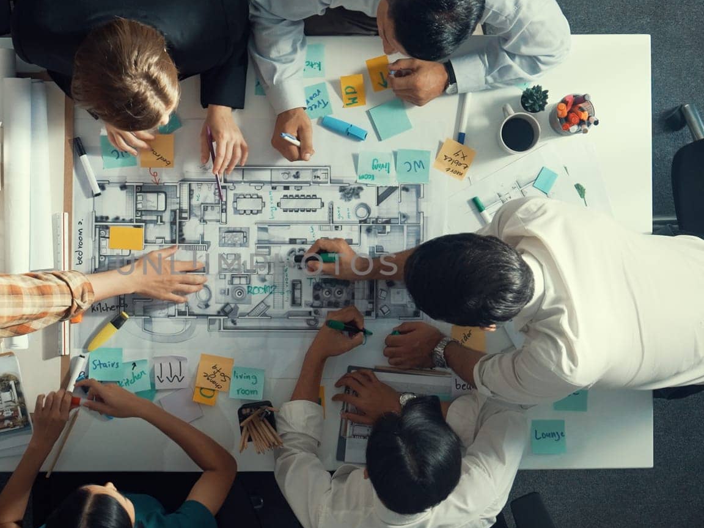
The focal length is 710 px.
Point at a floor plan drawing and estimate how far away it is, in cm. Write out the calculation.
Location: (264, 242)
Edge pixels: (91, 233), (414, 245)
Size in pixels = √((414 - 91)² + (245 - 233)²) = 323 px
Real size ≈ 69.2 cm
Depth = focal length · real size / size in pixels = 710 · 69.2 / 323 = 152.1 cm
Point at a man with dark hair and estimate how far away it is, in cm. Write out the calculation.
Location: (400, 454)
Edge pixels: (278, 428), (511, 479)
Size in pixels = √((511 - 278)² + (479 - 428)²) = 239 px
Real size ≈ 47.9 cm
Depth = focal length · real size / size in pixels = 710 · 47.9 / 239 = 142.3 cm
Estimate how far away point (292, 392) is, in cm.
151.4
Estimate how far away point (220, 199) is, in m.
1.525
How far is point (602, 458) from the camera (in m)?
1.508
